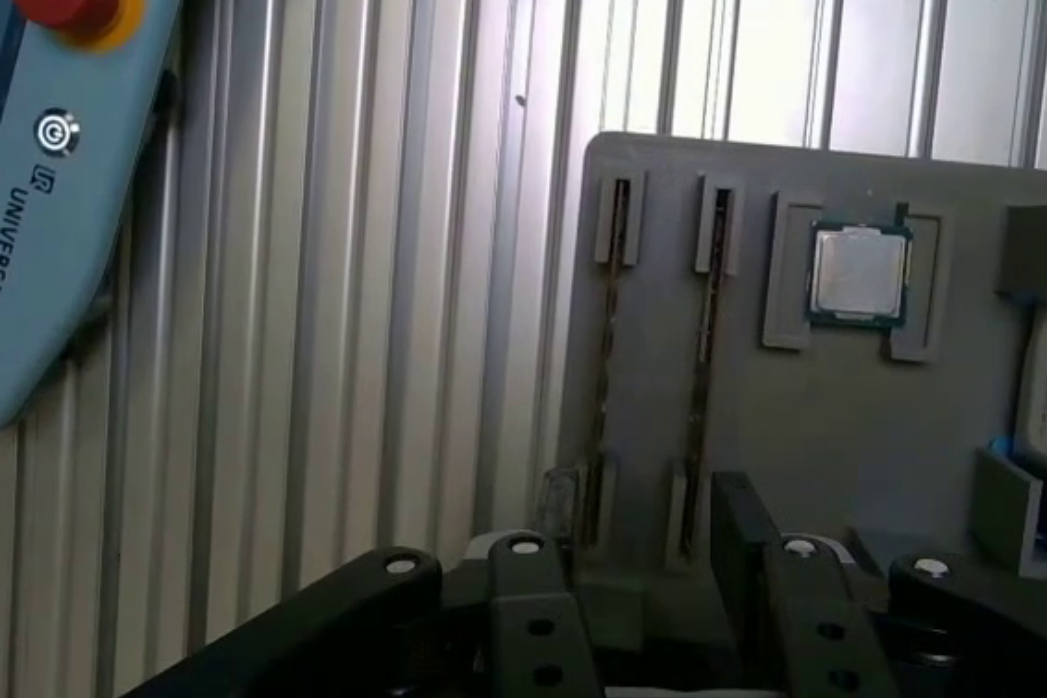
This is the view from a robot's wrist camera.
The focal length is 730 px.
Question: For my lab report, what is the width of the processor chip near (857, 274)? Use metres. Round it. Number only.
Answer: 0.03

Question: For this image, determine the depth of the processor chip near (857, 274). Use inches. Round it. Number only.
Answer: 10

